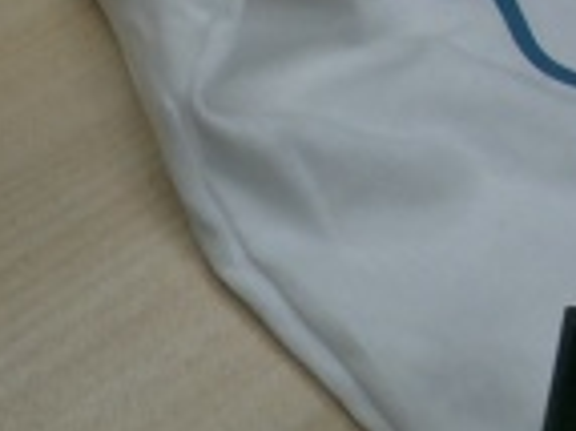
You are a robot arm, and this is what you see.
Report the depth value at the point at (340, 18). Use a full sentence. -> The estimated depth of the point at (340, 18) from the camera is 15.5cm.
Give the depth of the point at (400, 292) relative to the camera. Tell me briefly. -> The point at (400, 292) is at a depth of 12.8cm.
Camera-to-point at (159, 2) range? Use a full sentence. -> Relative to the camera, the point at (159, 2) sits at a depth of 13.1cm.
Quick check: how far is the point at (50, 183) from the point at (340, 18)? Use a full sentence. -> As the crow flies, the point at (50, 183) to the point at (340, 18) is 5.8cm.
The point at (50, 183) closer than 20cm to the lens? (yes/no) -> Yes
